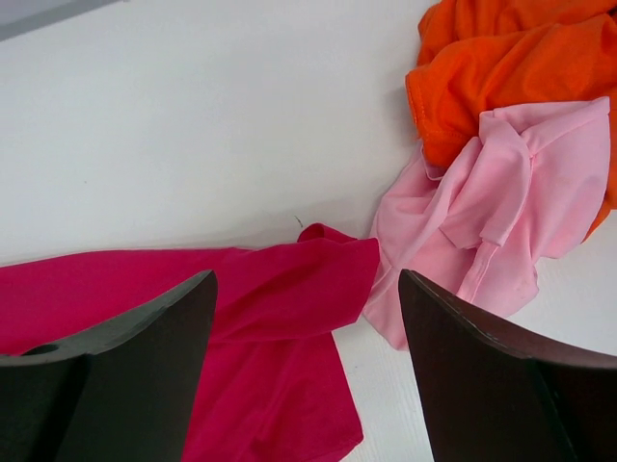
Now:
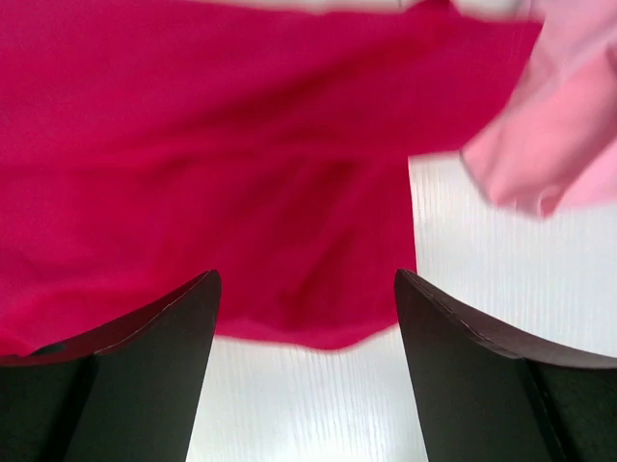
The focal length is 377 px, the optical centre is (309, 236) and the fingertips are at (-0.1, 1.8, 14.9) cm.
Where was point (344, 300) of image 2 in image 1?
[305, 439]
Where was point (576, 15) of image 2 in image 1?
[398, 231]
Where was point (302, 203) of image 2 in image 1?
[260, 373]
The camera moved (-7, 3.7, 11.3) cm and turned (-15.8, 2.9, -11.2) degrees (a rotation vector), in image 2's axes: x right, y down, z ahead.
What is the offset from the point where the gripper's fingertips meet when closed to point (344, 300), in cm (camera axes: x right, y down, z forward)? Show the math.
Same point in image 1: (305, 439)
Lens distortion: small
With the camera's turn undone = (305, 439) rotated by (15.8, -2.9, 11.2) degrees = (261, 315)
Parallax in x = 261 - 344 = -83 px
Pixels from centre = 261 - 309 = -48 px
Depth = (focal length × move right - pixels from centre × move ahead) / parallax = (377 × (-7) - (-48) × 11.3) / (-83) = (-2639 - (-542.4)) / (-83) = -2096.6 / (-83) = 25.3 cm
Right of the camera = (x - centre x) × depth / focal length = (344 - 309) × 25.3 / 377 = 2.3 cm
Down from the camera = (y - centre y) × depth / focal length = (300 - 236) × 25.3 / 377 = 4.3 cm
From the fingertips = (right, down, depth) - fingertips = (2.3, 4.3, 25.3) - (-0.1, 1.8, 14.9) = (2.4, 2.5, 10.4) cm
Between the fingers? no
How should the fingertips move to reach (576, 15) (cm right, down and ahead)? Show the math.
Same point in image 1: (398, 231)
Lens distortion: small
With the camera's turn undone = (398, 231) rotated by (15.8, -2.9, 11.2) degrees = (391, 142)
Parallax in x = 391 - 576 = -185 px
Pixels from centre = 391 - 309 = 82 px
Depth = (focal length × move right - pixels from centre × move ahead) / parallax = (377 × (-7) - 82 × 11.3) / (-185) = (-2639 - 926.6) / (-185) = -3565.6 / (-185) = 19.3 cm
Right of the camera ≈ 13.8 cm
Down from the camera ≈ -11.4 cm
From the fingertips = (right, down, depth) - fingertips = (13.8, -11.4, 19.3) - (-0.1, 1.8, 14.9) = (13.9, -13.2, 4.4) cm
Between the fingers? no
